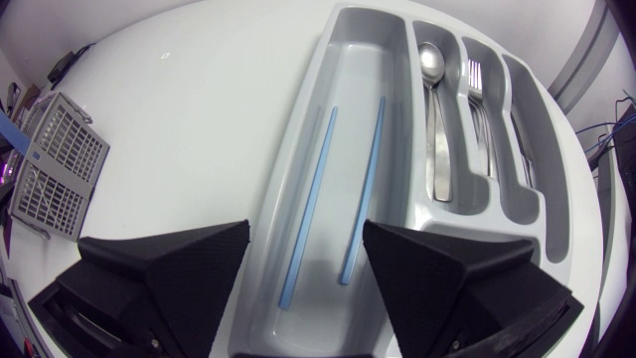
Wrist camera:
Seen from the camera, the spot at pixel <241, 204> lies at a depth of 17.6 cm.
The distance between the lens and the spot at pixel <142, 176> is 19.4 cm.
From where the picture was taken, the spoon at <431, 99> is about 20.4 cm away.
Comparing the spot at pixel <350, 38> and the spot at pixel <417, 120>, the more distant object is the spot at pixel <350, 38>.
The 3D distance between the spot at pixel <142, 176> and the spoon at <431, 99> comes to 31.6 cm.
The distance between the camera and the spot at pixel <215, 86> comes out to 24.4 cm.
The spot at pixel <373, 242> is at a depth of 9.4 cm.
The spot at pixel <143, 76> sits 28.2 cm from the camera.
